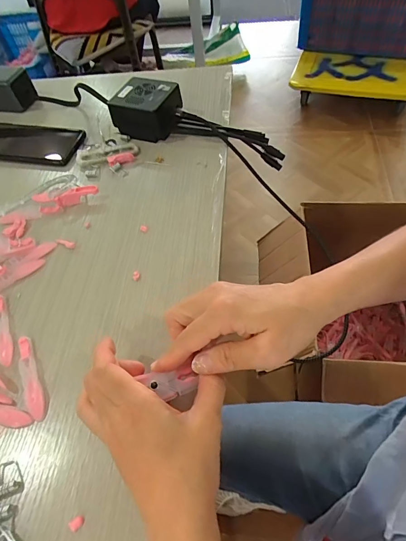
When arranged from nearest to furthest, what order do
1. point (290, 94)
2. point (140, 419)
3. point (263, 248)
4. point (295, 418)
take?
point (140, 419), point (295, 418), point (263, 248), point (290, 94)

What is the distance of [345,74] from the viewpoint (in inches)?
63.95

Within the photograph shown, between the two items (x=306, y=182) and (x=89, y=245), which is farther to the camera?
(x=306, y=182)

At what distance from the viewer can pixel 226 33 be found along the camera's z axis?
2.015 metres

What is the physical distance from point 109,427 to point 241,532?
80.4 cm

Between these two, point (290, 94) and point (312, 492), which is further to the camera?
point (290, 94)

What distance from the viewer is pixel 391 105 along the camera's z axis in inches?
62.25

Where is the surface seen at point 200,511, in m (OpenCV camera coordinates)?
(-0.001, 0.134, 0.194)

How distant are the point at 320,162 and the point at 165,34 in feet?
4.598

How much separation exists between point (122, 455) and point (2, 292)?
23.3cm

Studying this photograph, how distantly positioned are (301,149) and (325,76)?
0.369 meters

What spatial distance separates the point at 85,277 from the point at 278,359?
22.5 cm

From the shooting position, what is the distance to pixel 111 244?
1.262 feet

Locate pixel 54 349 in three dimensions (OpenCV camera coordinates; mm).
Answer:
(-136, 72, 319)

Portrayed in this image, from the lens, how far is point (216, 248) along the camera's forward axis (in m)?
0.373

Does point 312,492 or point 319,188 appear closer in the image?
point 312,492

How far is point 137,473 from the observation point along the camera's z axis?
209 mm

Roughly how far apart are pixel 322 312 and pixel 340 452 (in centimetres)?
26.6

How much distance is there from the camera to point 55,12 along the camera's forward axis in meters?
1.353

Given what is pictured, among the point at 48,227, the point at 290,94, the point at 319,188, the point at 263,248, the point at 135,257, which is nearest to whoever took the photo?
the point at 135,257

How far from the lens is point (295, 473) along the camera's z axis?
1.433 ft

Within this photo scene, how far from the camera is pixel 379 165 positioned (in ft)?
4.783

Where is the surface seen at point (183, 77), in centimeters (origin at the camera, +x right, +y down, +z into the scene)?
(-3.1, -30.1, 54.3)
